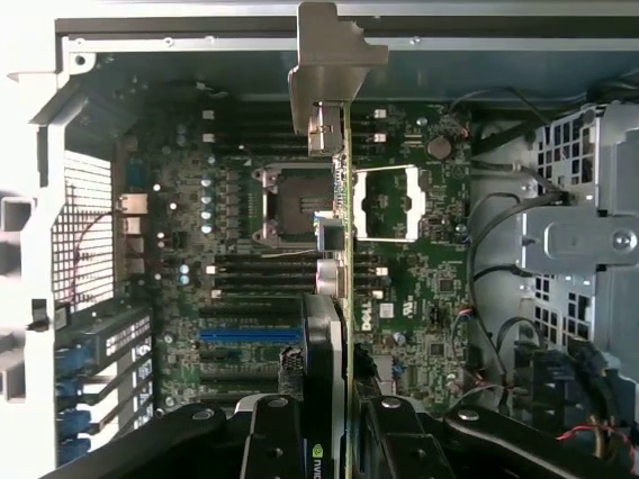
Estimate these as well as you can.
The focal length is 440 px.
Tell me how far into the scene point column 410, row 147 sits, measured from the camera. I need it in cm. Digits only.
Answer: 39.4
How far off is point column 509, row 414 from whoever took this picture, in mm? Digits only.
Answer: 382
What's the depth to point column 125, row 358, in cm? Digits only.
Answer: 33.9
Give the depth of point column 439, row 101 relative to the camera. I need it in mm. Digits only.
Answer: 388
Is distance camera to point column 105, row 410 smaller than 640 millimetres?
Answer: Yes.
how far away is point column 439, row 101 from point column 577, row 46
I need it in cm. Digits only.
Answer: 14.7
